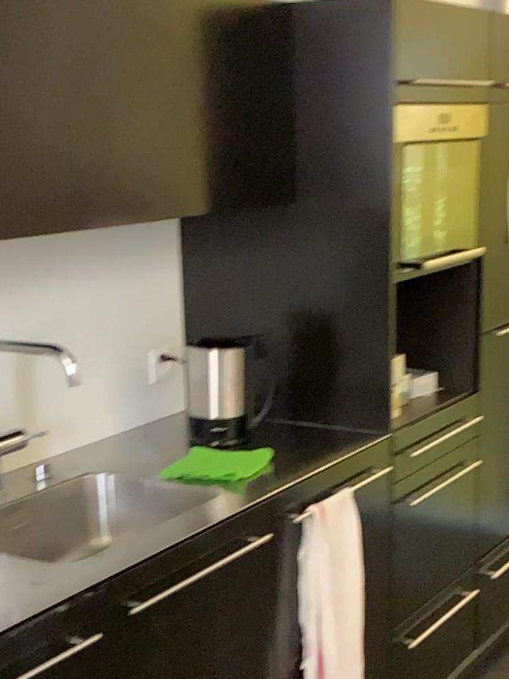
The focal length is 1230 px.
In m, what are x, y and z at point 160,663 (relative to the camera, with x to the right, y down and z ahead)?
(-0.17, 0.59, 2.19)

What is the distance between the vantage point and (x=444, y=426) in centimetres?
329

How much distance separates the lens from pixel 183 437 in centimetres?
291

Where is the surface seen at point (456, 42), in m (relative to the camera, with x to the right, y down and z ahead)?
(0.51, -0.75, 3.18)

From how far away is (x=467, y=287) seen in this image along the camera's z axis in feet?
10.9

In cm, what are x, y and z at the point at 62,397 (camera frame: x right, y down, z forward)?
(-45, 14, 287)

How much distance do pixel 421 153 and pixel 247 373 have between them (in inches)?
27.5

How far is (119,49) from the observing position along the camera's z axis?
7.80ft

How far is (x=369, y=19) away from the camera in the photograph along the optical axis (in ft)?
9.19

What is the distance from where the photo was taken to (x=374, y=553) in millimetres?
3007

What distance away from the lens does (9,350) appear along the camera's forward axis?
106 inches

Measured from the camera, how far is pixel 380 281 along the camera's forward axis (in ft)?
9.41

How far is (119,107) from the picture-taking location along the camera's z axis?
7.83 feet
